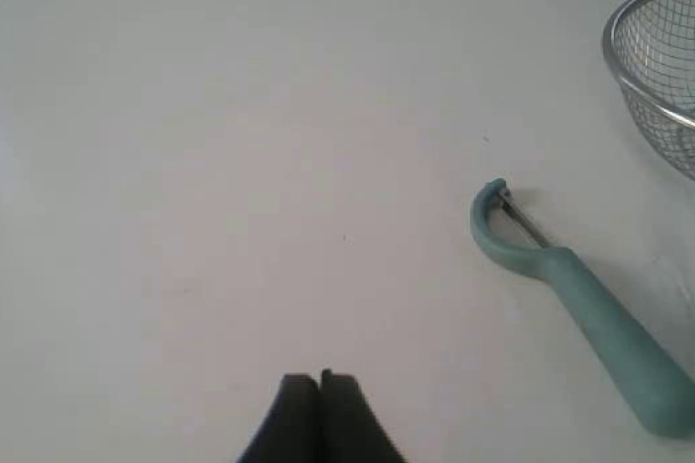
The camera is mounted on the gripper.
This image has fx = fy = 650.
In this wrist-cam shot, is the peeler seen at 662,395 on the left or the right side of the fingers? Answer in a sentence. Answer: For alignment with the peeler seen at 662,395, the direction of travel is right.
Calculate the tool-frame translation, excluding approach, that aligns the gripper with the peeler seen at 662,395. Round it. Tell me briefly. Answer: You'd move 13 centimeters to the right and 7 centimeters down.
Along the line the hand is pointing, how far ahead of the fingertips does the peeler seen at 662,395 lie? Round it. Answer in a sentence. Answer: Only counting the approach direction, the peeler seen at 662,395 is forward of the fingertip plane by 11 centimeters.
